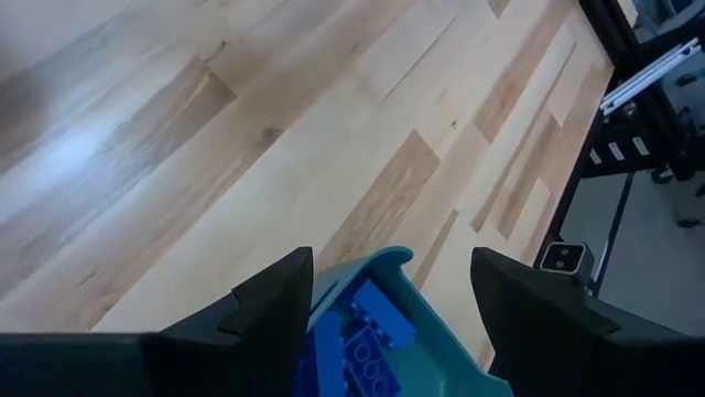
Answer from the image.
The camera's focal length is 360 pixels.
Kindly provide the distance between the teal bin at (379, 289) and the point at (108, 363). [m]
About 0.252 m apart.
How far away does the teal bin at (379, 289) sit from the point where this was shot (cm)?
About 27.8 cm from the camera.
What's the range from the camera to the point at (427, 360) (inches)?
I'd estimate 12.7 in.
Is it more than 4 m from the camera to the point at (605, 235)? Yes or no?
No.
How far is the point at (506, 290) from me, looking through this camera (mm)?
Roughly 83 mm.
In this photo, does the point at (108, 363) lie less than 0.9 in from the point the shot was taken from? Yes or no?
No.
